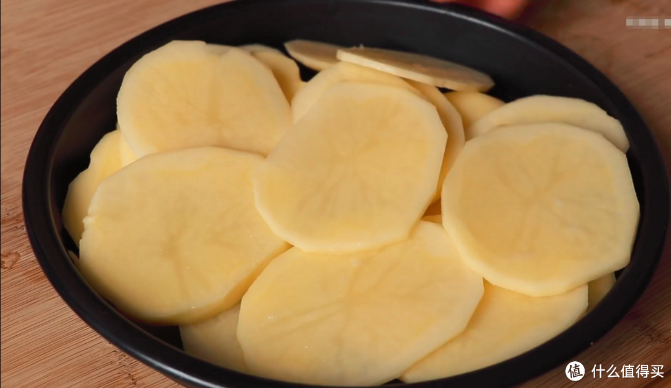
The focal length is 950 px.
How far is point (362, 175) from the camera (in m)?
0.315
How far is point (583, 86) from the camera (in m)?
0.346
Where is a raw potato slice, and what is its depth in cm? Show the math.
Pixel: (356, 310)
Edges: (240, 340), (481, 278)
Size in the image = √((481 - 240)² + (340 - 278)²) = 249 px
Actual size ≈ 7.5 cm
Depth = focal length · actual size / size in the image = 950 · 7.5 / 249 = 28.6 cm
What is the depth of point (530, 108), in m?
0.343
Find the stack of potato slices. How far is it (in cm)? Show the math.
Pixel: (349, 209)
Edges: (67, 197), (635, 229)
Size in the image = √((635 - 67)² + (229 - 197)²) = 569 px
Actual size ≈ 18.3 cm
Depth = focal length · actual size / size in the image = 950 · 18.3 / 569 = 30.6 cm
